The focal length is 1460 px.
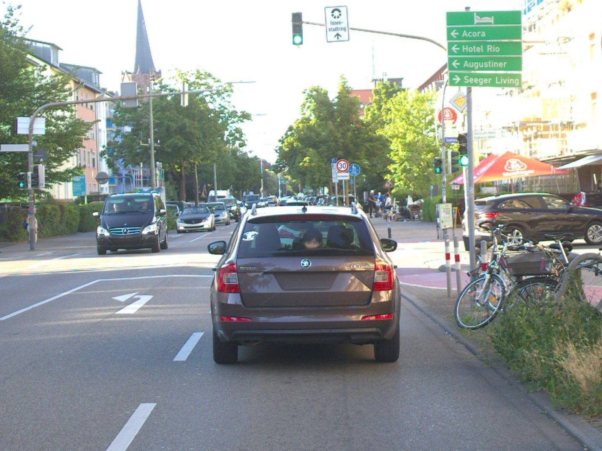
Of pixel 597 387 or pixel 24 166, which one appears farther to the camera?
pixel 24 166

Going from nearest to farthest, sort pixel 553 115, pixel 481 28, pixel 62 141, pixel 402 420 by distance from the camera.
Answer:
pixel 402 420 < pixel 481 28 < pixel 62 141 < pixel 553 115

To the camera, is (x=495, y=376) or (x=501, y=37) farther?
(x=501, y=37)

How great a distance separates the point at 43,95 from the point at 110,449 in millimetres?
55048

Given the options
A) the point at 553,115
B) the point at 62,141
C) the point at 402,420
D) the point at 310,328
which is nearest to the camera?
the point at 402,420

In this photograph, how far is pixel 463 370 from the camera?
1304cm

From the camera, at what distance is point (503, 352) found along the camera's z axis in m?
12.8

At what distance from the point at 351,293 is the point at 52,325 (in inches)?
277

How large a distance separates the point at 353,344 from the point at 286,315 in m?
0.67

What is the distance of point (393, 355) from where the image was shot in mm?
13034

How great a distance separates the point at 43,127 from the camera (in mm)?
54099

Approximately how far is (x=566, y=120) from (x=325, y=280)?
63457 mm

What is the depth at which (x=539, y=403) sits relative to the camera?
35.7ft

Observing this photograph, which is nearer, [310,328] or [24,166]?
[310,328]

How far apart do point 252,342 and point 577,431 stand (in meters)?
3.61

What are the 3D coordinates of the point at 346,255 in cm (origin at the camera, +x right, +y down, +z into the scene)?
(38, 26, 1239)

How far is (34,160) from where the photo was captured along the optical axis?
200 feet

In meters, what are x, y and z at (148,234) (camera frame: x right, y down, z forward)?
(-4.61, 0.25, 44.22)

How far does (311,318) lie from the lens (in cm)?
1224

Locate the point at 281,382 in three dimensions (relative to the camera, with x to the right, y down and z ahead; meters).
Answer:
(-0.16, 1.30, 12.17)

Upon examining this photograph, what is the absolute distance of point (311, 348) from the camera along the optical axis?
12.5m

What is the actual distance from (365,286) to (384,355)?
111 cm

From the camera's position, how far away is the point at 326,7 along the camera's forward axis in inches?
1430
